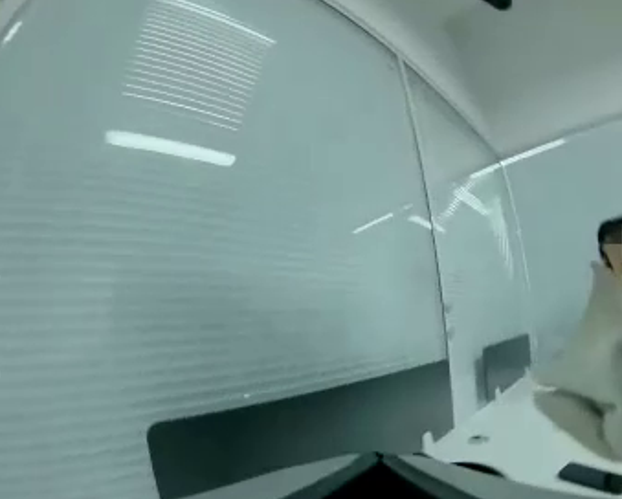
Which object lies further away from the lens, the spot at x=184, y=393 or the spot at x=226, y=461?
the spot at x=184, y=393

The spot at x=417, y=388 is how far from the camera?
25.6 inches

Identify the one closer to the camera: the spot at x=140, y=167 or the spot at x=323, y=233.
the spot at x=140, y=167

